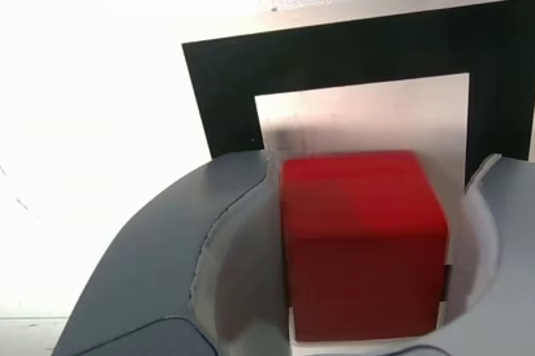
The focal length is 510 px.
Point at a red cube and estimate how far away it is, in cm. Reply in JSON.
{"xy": [365, 228], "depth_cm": 12.4}
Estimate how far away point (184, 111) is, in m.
0.157
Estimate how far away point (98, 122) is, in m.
0.164
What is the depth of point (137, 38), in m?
0.146
